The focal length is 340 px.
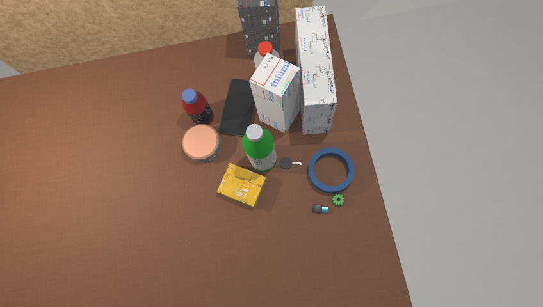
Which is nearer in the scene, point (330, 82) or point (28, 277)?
point (330, 82)

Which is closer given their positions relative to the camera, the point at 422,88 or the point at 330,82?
the point at 330,82

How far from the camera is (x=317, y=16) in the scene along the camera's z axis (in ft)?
2.283

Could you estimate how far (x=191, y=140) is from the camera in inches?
30.66

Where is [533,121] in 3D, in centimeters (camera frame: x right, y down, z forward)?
(108.4, -13.4, 141.8)

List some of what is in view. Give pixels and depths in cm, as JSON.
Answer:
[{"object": "can", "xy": [201, 142], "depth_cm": 77.5}, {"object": "USB stick", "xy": [319, 208], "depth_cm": 74.0}, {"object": "box", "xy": [242, 185], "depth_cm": 75.0}]

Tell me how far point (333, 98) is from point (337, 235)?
0.292 metres

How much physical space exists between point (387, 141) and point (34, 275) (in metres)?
1.262

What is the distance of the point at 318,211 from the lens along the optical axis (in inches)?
29.06

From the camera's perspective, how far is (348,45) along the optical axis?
1.578m

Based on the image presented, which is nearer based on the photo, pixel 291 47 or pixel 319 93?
pixel 319 93

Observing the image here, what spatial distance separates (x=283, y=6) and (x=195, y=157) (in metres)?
0.697

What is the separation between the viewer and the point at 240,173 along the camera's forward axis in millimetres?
758

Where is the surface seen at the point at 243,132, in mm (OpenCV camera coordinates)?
(-65, -50, 804)

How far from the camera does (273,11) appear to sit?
690mm

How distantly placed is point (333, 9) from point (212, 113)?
1107 mm

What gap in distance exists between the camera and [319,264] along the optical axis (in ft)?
2.353

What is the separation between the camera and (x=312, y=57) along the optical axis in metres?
0.671
